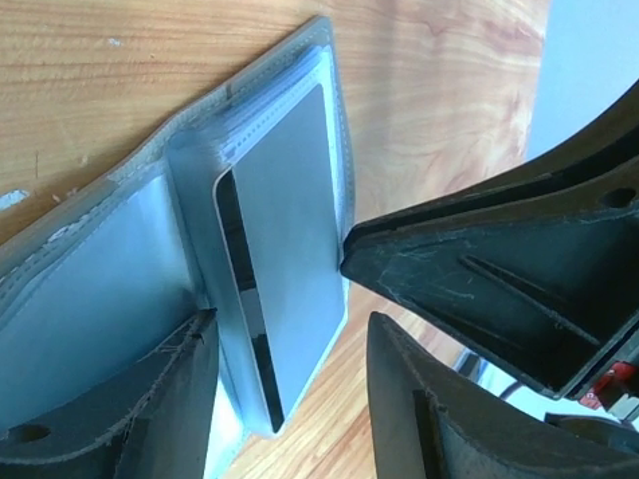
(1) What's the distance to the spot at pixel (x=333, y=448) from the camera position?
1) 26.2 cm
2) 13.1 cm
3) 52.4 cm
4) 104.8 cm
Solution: 1) 26.2 cm
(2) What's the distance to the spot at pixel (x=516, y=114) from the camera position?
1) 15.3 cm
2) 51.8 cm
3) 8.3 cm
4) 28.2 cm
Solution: 2) 51.8 cm
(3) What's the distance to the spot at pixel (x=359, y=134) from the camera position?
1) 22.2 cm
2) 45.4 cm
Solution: 1) 22.2 cm
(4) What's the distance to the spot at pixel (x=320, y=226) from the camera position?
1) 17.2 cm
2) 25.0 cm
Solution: 1) 17.2 cm
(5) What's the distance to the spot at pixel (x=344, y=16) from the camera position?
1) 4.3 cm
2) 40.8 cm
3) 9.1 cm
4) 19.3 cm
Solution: 4) 19.3 cm
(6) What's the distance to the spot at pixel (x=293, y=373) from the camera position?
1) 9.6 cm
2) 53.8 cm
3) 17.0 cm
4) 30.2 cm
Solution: 3) 17.0 cm
